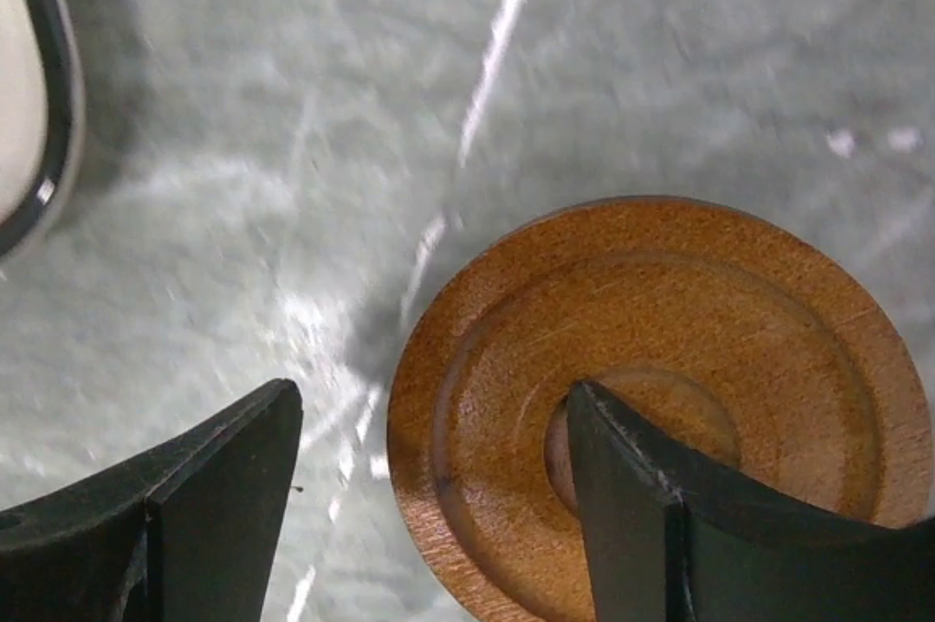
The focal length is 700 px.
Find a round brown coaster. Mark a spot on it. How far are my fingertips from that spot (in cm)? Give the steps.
Where the fingertips would meet: pixel (432, 395), depth: about 14.9 cm
Round brown coaster: pixel (654, 294), depth: about 13.9 cm
Forward = object depth - fingertip depth = 13.9 - 14.9 = -1.0 cm
Right of the fingertips: about 4.4 cm
Down from the fingertips: about -2.1 cm
Straight-line distance = sqrt(forward^2 + right^2 + down^2) = sqrt((-1.0)^2 + 4.4^2 + (-2.1)^2) = 5.0 cm
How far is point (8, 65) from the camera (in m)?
0.163
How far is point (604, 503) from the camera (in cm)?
11.3
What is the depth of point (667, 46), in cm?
13.6
